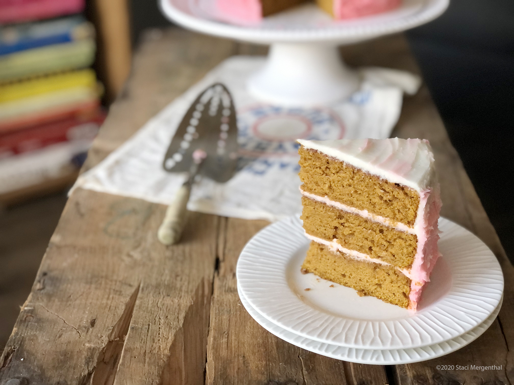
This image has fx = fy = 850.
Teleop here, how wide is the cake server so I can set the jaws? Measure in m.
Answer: 0.070 meters
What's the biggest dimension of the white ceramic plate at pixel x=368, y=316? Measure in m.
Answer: 0.191 meters
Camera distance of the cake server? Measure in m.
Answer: 0.861 meters
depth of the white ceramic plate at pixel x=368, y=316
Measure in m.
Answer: 0.623 meters
